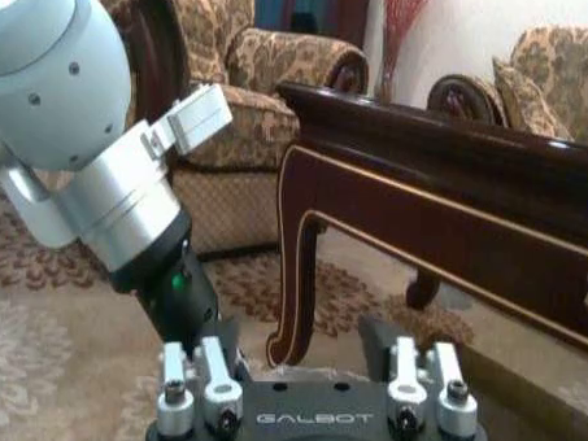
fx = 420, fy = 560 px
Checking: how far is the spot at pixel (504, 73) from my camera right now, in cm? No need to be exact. Roughly 185 cm.
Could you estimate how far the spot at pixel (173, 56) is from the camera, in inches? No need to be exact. The camera is 43 in from the spot at pixel (173, 56).
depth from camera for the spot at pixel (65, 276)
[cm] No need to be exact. I'd estimate 116 cm.
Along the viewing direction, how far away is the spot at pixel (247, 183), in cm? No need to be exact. Depth: 144 cm.
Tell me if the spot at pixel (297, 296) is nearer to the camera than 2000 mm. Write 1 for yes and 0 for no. 1
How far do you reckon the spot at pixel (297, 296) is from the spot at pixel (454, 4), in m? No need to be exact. About 2.32 m.
